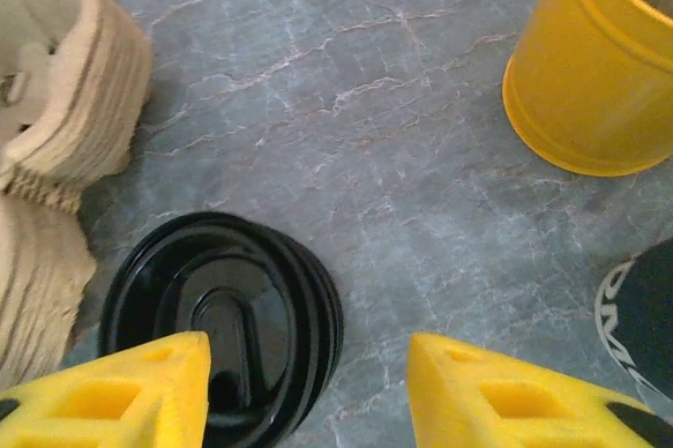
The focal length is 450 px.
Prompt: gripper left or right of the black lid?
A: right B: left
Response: A

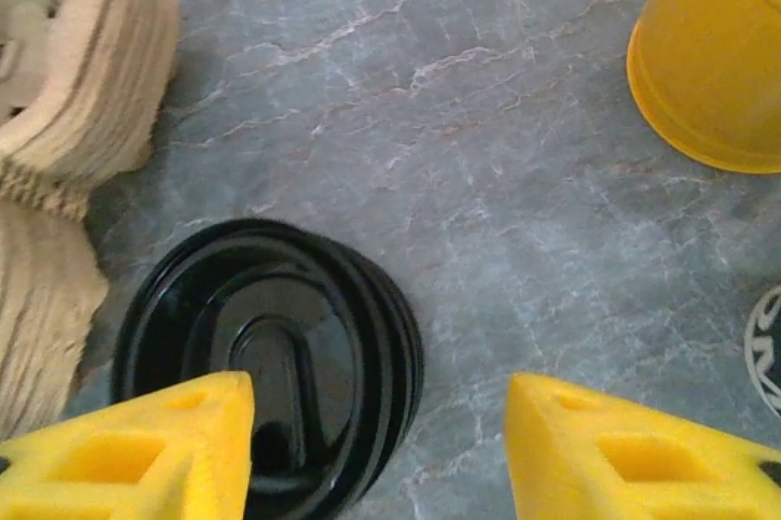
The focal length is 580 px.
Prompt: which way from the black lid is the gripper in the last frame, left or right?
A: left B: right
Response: B

